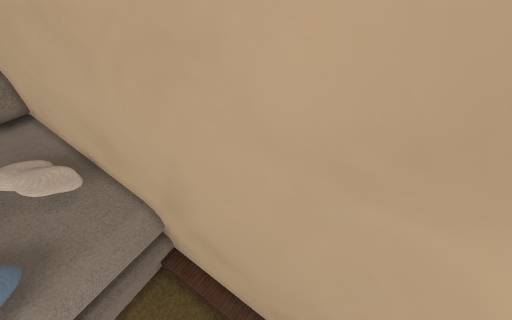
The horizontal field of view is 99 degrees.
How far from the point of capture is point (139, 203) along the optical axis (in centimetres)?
90.9

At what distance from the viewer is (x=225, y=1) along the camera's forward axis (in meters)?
0.247

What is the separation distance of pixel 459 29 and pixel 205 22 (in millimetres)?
255

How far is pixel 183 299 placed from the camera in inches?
42.89

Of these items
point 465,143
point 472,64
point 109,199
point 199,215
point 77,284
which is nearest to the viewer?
point 472,64

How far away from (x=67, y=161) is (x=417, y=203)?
49.14 inches

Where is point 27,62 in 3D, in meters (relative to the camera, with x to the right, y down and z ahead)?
(-0.721, -0.308, 0.691)

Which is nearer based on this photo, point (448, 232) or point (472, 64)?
point (472, 64)

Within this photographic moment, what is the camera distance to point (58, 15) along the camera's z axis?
1.451 ft

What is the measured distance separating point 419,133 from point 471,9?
104 mm

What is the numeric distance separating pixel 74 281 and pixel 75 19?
2.535 feet

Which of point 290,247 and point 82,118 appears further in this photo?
point 82,118

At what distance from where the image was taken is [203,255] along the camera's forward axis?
92.4 cm

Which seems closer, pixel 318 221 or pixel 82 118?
pixel 318 221

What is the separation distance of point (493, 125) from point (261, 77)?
0.753ft

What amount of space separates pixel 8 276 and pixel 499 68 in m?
1.044

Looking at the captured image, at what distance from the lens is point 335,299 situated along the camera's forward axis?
526 mm

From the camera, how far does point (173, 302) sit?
3.523 feet

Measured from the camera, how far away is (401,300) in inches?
15.52

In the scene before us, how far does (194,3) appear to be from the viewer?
0.268m

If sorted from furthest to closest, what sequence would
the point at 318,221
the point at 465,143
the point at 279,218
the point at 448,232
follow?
1. the point at 279,218
2. the point at 318,221
3. the point at 448,232
4. the point at 465,143

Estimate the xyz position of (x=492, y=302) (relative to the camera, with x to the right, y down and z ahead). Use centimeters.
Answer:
(31.7, 19.1, 29.3)

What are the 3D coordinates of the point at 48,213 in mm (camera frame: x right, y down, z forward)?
(-774, 200, 817)
